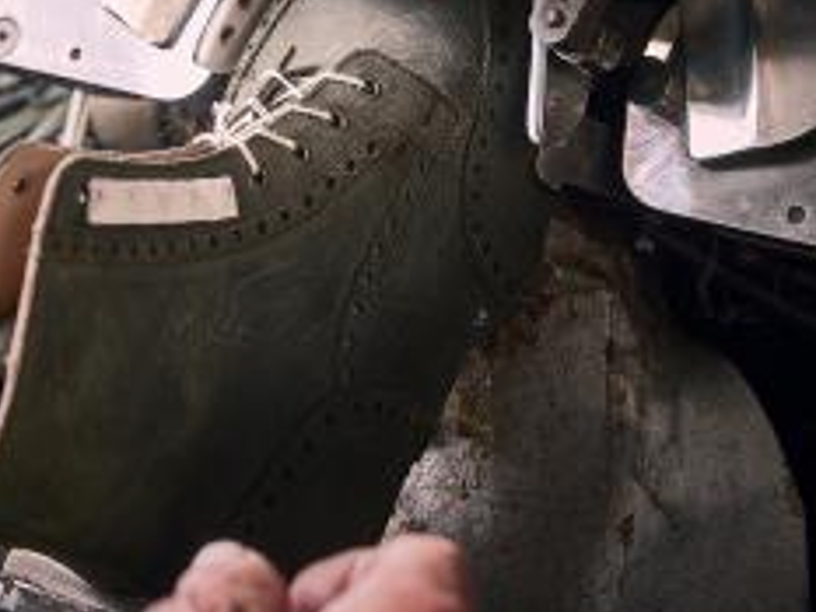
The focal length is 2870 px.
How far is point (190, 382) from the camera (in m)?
0.926
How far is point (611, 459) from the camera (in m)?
1.032
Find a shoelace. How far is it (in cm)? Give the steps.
Position in the image: (274, 110)
Edge pixels: (201, 141), (362, 78)
Span in the image = √((362 − 201)² + (141 − 78)²) = 173 px
Physical span ≈ 6.1 cm
Depth = focal length × physical span / span in the image = 2870 × 6.1 / 173 = 101.2 cm
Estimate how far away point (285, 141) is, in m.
0.975
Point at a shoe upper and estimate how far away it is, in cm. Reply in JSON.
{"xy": [239, 295], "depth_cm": 94.2}
